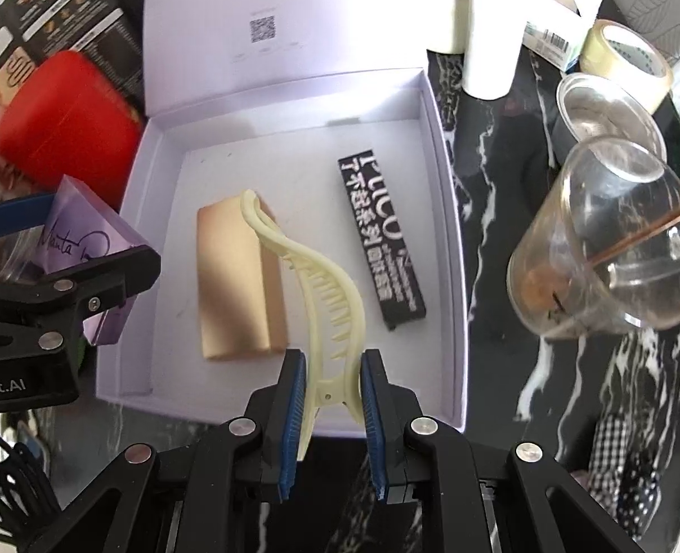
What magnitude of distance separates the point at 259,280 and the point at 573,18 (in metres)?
0.34

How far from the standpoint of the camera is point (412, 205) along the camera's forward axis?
0.761 ft

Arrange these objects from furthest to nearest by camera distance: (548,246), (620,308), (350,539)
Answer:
(350,539), (548,246), (620,308)

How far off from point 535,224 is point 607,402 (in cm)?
14.4

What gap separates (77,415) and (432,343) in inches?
12.54

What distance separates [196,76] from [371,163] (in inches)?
5.99

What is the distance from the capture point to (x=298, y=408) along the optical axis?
3.69 inches

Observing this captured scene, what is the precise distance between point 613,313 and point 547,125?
0.21 metres

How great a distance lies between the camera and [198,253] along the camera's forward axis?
8.18 inches

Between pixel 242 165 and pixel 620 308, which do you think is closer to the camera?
pixel 620 308

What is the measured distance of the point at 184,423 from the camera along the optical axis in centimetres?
22.2

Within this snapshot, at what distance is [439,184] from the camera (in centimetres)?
20.1

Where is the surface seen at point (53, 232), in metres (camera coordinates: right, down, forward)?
(-0.153, -0.022, 0.138)

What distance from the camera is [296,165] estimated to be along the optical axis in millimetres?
257

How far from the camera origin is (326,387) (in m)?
0.11

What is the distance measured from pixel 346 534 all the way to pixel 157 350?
7.57 inches

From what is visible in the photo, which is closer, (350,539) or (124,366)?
(350,539)

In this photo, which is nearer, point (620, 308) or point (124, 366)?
point (620, 308)

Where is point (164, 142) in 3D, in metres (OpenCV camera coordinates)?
(-0.150, -0.114, 0.254)

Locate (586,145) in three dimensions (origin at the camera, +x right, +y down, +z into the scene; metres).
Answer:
(0.105, -0.054, 0.112)

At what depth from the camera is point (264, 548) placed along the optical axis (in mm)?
187

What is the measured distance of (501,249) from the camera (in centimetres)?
21.8

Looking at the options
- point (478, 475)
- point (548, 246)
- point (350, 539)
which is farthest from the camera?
point (350, 539)
